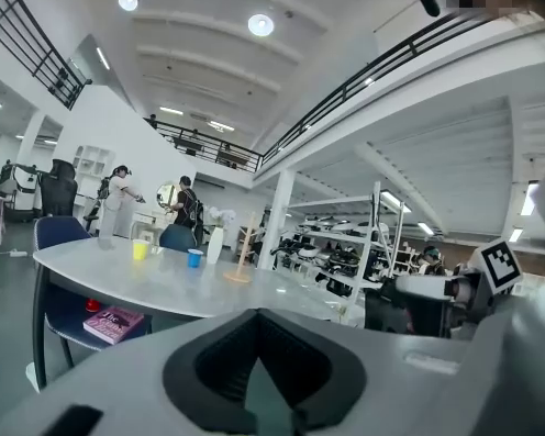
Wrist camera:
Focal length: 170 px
Prompt: How far back from the lens is the point at (131,99)? In meters, please. Answer in a sentence.
Response: The point at (131,99) lies at roughly 4.37 metres from the camera.

Prompt: Where in the image can you see the yellow cup? Don't guess: give not visible if it isn't shown.
Response: (138,250)

